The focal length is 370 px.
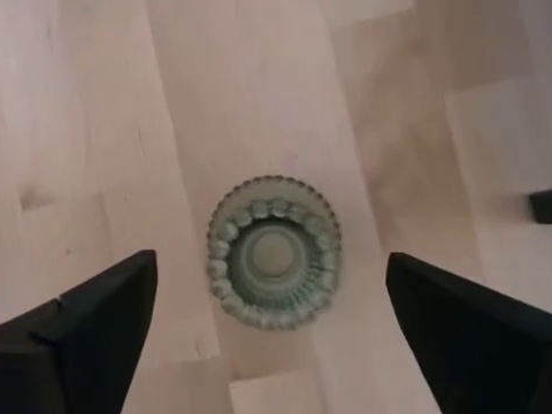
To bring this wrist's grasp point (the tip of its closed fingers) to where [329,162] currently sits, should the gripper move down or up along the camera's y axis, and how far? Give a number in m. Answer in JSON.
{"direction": "up", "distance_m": 0.042}

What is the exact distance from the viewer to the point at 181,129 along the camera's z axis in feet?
0.649

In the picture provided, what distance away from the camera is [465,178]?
0.201m

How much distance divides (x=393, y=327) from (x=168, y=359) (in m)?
0.120

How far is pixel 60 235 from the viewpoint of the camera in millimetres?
195

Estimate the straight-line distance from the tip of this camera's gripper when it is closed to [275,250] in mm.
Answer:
82

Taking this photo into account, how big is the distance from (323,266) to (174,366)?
0.096 metres

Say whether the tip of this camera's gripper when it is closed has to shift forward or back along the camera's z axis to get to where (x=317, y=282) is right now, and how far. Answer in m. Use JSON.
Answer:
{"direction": "forward", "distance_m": 0.082}

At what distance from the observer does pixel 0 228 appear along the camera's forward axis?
19.5cm

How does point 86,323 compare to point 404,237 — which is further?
point 404,237

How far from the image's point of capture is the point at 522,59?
0.203 m

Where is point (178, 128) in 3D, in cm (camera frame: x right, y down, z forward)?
(-5.3, -4.3, 19.8)

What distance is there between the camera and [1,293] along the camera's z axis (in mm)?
194

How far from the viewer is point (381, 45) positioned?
20.2 cm

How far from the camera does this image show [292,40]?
20.0 centimetres

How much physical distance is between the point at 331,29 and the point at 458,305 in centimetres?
16.7

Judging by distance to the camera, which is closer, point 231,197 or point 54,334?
point 54,334

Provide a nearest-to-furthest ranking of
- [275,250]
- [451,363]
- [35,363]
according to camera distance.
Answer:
1. [35,363]
2. [451,363]
3. [275,250]

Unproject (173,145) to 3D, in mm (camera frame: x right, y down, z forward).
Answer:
(-56, -33, 197)

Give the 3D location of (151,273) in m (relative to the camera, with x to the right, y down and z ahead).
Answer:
(-0.034, 0.018, 0.098)

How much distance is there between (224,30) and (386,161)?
111mm

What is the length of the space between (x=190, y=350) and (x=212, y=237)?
6.2cm

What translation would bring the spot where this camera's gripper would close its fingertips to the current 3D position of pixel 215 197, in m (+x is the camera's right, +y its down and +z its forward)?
(-0.033, -0.024, 0.088)

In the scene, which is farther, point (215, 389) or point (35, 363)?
point (215, 389)

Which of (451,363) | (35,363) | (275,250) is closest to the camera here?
(35,363)

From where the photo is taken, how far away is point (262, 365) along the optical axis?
19.6 cm

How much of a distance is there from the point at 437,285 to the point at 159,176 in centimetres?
15.2
